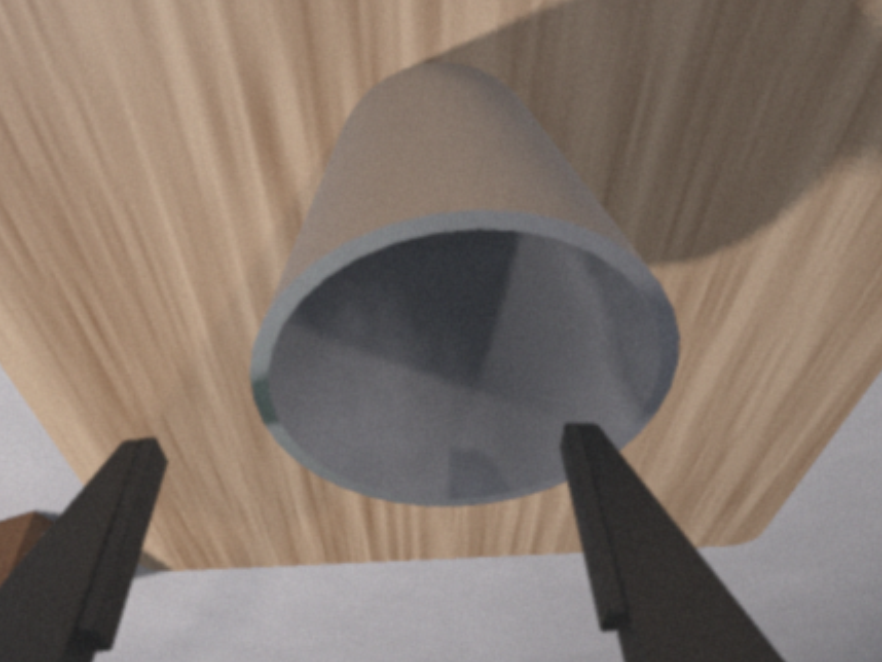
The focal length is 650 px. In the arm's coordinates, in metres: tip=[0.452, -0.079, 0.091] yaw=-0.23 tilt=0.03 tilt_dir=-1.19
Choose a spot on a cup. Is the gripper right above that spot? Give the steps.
Cup: pixel (455, 313)
Going straight down, the gripper lands at: (368, 195)
Gap right in the image ≈ 0.020 m
Gap up in the image ≈ -0.021 m
Image right, in the arm's axes = (cos(yaw), sin(yaw)) = (cos(-0.23), sin(-0.23)) = (0.974, -0.228)
Image up, in the arm's axes = (-sin(yaw), cos(yaw)) = (0.228, 0.974)
Move = gap right * image right + gap up * image up = 0.020 * (0.974, -0.228) + (-0.021) * (0.228, 0.974) = (0.015, -0.025) m
Target = tip + move = (0.452, -0.079) + (0.015, -0.025) = (0.467, -0.104) m
Distance to move = sqrt(0.015^2 + (-0.025)^2) = 0.029 m
Lined up (within 0.02 m)? 0.029 >= 0.02, so no
